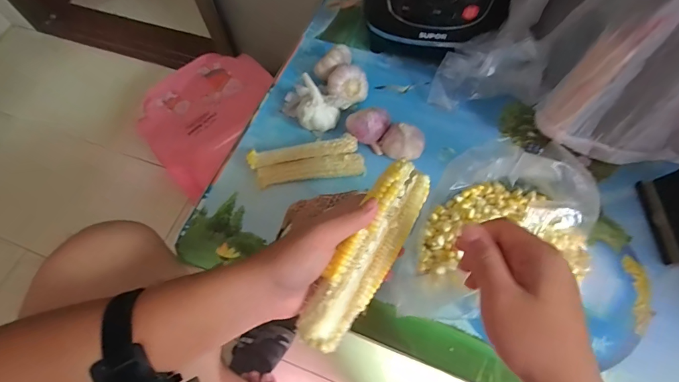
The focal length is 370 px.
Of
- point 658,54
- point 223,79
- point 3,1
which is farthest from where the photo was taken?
point 3,1

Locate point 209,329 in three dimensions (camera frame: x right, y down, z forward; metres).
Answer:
(-0.101, 0.107, 0.290)

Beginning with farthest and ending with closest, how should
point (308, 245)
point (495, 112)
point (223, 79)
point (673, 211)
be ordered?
point (223, 79) > point (495, 112) > point (673, 211) > point (308, 245)

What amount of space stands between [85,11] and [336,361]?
1.51m

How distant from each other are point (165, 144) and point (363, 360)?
657 millimetres

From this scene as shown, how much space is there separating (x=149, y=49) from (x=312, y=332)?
150.0cm

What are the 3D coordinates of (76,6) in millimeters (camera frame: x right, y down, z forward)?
(-981, -687, 1399)

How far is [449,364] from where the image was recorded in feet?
1.22

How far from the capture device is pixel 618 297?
394 millimetres

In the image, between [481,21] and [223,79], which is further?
[223,79]

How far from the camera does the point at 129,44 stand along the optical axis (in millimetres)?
1435

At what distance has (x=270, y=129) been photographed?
51.6 centimetres

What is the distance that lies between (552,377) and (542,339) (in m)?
0.02

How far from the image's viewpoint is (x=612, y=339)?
379 millimetres

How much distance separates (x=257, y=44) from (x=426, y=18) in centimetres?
68.5

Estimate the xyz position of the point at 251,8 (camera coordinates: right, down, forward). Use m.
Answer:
(-0.229, -0.477, 0.979)

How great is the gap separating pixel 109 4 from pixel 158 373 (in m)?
1.67

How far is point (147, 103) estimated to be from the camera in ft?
2.87

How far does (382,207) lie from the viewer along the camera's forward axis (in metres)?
0.31

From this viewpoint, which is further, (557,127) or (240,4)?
(240,4)

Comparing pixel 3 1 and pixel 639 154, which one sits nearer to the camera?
pixel 639 154

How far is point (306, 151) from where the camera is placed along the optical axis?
46.3 centimetres

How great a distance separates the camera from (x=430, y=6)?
464 mm
